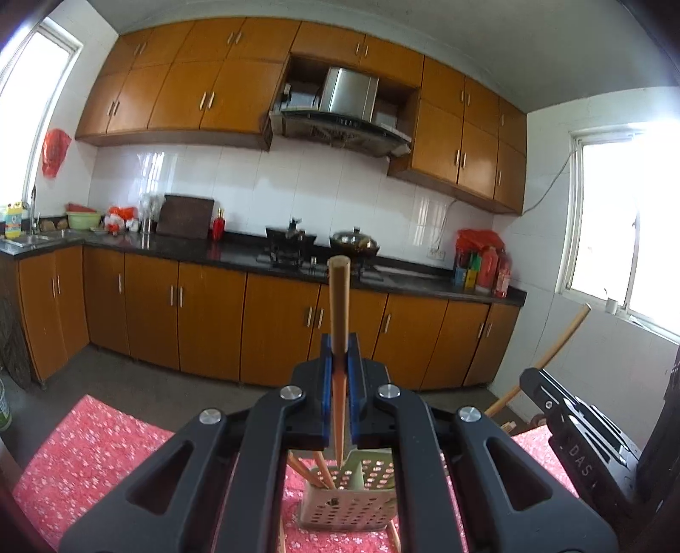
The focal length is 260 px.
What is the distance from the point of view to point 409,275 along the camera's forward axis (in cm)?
184.2

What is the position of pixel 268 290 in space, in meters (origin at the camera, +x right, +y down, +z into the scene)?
(-0.356, 0.063, 1.294)

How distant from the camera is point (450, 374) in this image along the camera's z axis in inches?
65.33

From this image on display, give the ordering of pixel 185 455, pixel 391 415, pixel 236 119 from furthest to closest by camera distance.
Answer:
pixel 236 119, pixel 391 415, pixel 185 455

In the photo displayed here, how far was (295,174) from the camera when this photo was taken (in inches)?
68.00

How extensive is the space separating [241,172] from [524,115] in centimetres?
246.3

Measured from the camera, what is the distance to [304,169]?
5.678 feet

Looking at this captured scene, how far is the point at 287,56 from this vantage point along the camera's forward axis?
1.187m

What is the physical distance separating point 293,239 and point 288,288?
11.18 inches

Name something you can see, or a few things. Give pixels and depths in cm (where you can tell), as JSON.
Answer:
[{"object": "wooden chopstick", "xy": [339, 306], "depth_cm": 9.9}, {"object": "perforated utensil holder", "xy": [347, 506]}, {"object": "red flowered cloth", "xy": [94, 451]}, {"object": "counter", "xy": [213, 251]}]

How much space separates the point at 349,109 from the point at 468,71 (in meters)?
1.091

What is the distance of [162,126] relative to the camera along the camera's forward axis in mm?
1141

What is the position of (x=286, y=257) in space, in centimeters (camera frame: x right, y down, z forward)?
(-30.7, -12.2, 151.0)

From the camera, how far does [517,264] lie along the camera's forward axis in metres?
1.775

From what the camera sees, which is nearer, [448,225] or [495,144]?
[495,144]

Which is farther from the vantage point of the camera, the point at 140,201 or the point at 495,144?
the point at 495,144

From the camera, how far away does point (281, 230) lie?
143.5 centimetres

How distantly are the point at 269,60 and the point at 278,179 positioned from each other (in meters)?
0.866
